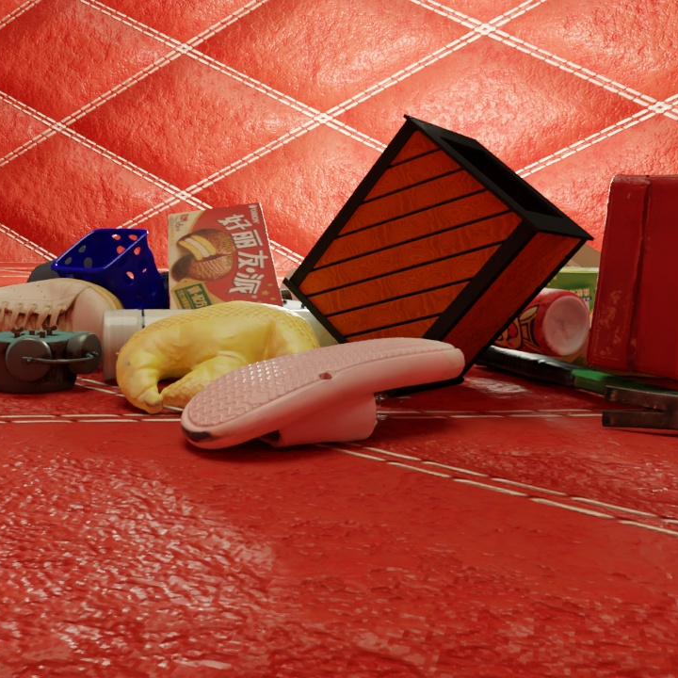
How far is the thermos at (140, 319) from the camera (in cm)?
80.0
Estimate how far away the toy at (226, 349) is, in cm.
70.2
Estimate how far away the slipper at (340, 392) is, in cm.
59.8
